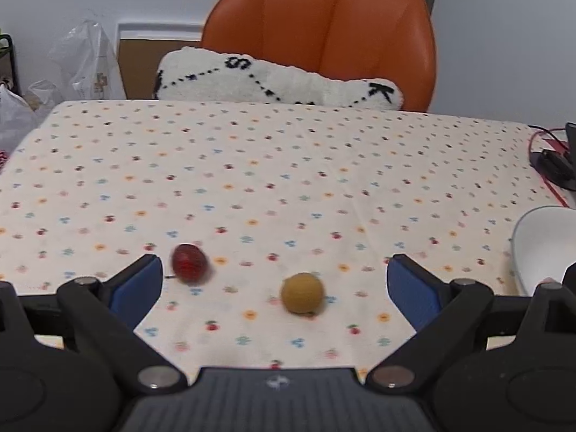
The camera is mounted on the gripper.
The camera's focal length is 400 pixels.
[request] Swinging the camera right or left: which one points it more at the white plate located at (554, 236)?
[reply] right
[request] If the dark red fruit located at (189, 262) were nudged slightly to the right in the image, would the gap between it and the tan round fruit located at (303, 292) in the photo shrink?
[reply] yes
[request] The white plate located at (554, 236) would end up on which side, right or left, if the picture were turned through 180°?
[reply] left
